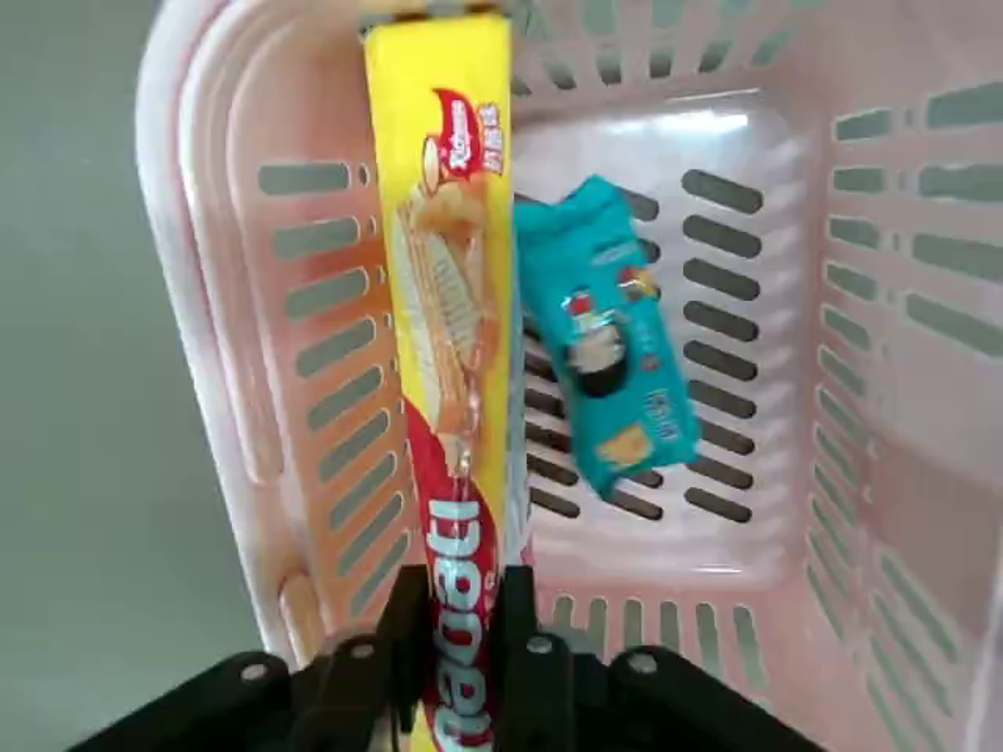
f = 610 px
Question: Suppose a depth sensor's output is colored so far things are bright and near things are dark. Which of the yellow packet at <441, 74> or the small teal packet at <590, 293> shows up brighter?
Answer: The small teal packet

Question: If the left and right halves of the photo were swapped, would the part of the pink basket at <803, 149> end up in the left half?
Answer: Yes

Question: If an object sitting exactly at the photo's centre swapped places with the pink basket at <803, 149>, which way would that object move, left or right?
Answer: Right

